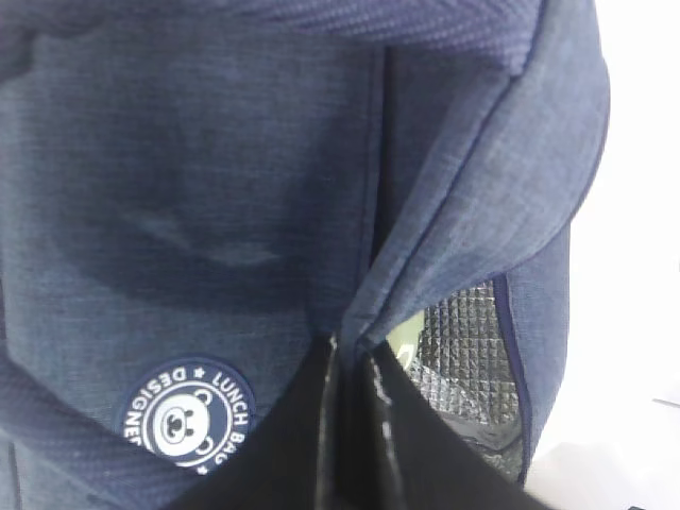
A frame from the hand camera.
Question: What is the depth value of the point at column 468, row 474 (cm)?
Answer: The depth of the point at column 468, row 474 is 6.8 cm.

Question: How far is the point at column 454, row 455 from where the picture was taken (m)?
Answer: In this image, the depth of the point at column 454, row 455 is roughly 0.073 m.

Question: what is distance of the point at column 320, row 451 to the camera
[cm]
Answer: Along the camera's viewing axis, the point at column 320, row 451 is 7.4 cm out.

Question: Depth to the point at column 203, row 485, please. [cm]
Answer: Measured from the camera, the point at column 203, row 485 is 6.4 cm away.

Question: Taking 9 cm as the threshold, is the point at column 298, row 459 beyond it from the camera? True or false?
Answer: False.

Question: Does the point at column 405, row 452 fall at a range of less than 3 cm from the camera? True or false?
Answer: False.

